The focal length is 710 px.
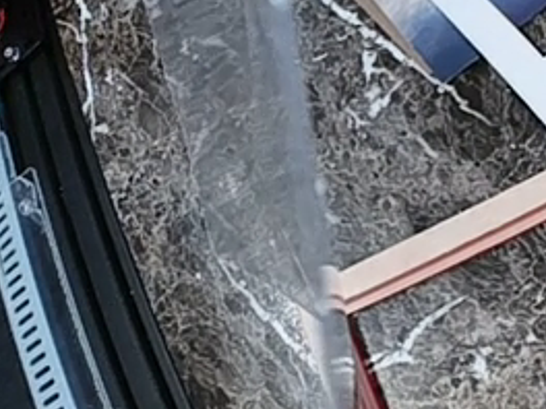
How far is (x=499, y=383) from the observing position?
346 mm

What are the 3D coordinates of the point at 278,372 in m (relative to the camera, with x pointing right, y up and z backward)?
(0.002, -0.098, -0.405)

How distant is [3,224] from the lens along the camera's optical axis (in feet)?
1.78

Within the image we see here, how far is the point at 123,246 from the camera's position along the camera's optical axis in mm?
481

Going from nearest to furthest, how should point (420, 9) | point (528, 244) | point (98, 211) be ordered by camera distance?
1. point (528, 244)
2. point (420, 9)
3. point (98, 211)

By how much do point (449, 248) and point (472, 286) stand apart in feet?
0.08

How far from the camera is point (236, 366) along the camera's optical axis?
0.42 meters

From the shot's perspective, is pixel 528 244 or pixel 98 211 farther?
pixel 98 211

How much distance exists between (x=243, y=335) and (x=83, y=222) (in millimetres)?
157

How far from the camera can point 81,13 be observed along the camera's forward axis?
0.56 meters

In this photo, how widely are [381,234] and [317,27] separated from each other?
0.14m

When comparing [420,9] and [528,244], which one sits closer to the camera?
[528,244]

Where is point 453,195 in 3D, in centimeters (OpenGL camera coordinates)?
(9.9, 0.5, -37.9)

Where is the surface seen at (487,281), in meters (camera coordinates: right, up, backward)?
(0.112, -0.042, -0.360)

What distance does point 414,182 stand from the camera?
392 millimetres

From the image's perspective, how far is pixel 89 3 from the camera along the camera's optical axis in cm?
55.6

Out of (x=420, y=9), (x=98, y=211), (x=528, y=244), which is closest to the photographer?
(x=528, y=244)

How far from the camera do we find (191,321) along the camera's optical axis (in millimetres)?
442

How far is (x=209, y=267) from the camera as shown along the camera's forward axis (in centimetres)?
44.4

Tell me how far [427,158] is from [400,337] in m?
0.10

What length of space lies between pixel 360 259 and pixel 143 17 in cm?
25.9

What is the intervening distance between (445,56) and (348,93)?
6.4 cm
